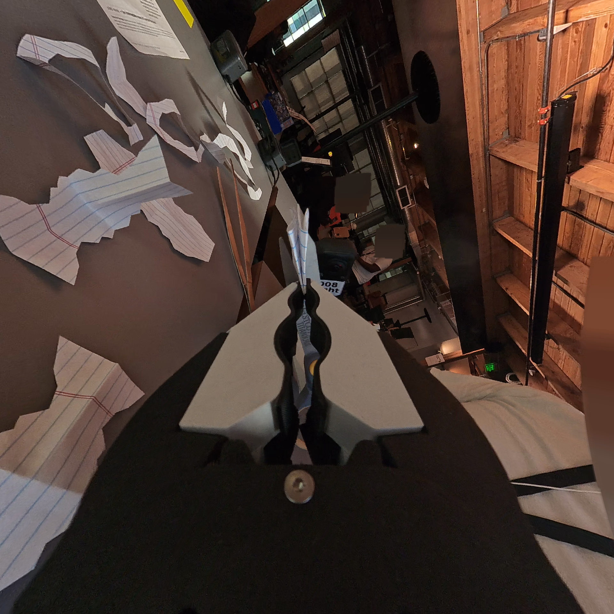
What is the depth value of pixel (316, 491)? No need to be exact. 0.05 m.
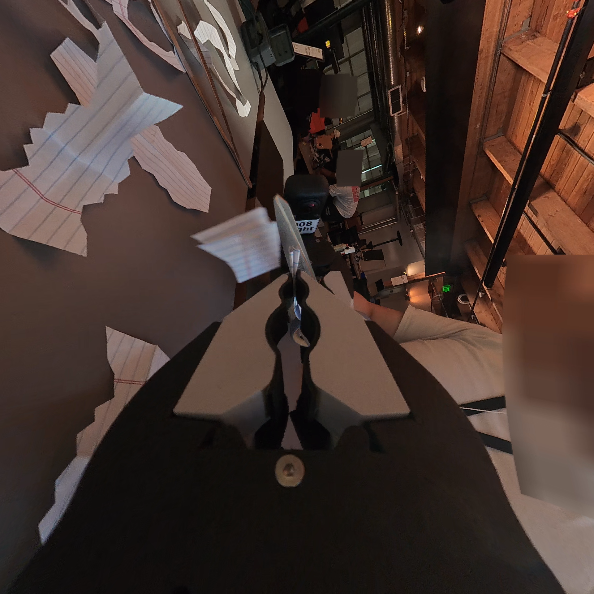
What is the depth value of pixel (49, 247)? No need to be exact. 0.12 m.
